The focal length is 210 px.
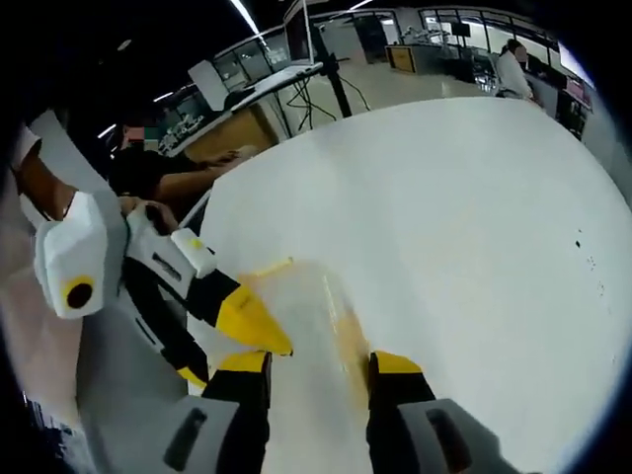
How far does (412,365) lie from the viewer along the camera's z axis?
0.260ft

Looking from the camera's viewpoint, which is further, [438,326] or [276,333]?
[438,326]

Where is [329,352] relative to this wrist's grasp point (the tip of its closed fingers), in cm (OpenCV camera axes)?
(0.0, 4.1, 5.3)

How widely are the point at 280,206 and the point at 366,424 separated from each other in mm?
304

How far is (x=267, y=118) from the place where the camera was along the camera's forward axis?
183.3cm

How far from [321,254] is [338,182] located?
5.00 inches

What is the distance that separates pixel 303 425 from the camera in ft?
0.479

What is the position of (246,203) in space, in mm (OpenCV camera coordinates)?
(-129, -85, 356)

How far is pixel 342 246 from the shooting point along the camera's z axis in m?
0.239

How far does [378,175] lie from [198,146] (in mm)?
1623

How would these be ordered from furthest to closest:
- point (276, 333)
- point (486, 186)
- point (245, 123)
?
point (245, 123) → point (486, 186) → point (276, 333)

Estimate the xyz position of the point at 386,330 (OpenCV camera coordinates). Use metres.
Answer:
(0.064, 0.073, 0.175)

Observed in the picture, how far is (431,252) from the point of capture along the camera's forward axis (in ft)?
0.650

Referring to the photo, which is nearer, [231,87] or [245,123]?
[245,123]

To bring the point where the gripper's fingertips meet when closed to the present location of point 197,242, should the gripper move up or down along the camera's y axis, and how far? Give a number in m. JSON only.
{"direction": "up", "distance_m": 0.060}

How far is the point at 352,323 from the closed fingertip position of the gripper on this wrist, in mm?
67

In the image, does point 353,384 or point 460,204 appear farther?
point 460,204

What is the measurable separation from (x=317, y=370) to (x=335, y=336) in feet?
0.126

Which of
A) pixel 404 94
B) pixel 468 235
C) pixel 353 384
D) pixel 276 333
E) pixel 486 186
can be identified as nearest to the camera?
pixel 276 333

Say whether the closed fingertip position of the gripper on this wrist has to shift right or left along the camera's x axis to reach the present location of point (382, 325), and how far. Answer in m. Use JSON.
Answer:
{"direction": "right", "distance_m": 0.049}

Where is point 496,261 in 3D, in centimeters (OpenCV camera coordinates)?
(19.3, 1.1, 16.3)

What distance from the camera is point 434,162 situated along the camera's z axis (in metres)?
0.264

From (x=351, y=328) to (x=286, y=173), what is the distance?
29.6 cm

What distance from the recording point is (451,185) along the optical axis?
0.763ft

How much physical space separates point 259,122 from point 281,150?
56.04 inches

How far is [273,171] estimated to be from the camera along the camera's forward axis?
389 millimetres

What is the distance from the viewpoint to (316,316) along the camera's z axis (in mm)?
205
